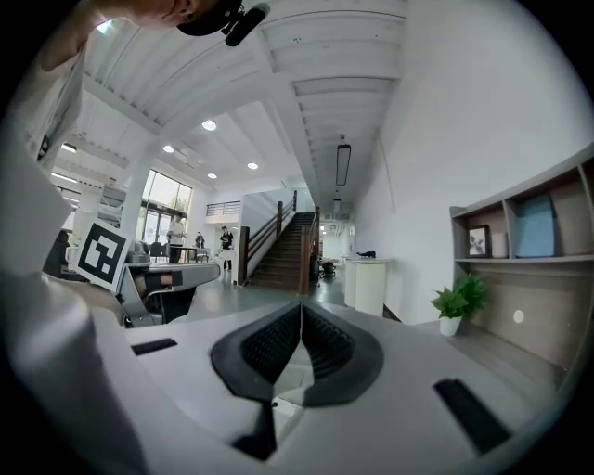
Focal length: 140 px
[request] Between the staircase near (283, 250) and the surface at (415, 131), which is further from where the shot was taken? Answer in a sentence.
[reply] Comparing the surface at (415, 131) with the staircase near (283, 250), the object at greater depth is the staircase near (283, 250).
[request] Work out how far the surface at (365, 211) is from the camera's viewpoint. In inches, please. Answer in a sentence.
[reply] The z-distance from the camera to the surface at (365, 211) is 116.8 inches.
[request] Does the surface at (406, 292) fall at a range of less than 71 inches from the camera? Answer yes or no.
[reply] Yes.
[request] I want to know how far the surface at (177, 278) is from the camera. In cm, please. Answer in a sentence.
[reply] Relative to the camera, the surface at (177, 278) sits at a depth of 12.7 centimeters.
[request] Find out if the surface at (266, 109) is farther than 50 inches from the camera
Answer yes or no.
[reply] Yes.
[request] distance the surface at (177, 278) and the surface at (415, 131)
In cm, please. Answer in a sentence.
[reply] distance from the surface at (177, 278) to the surface at (415, 131) is roughly 157.4 centimeters
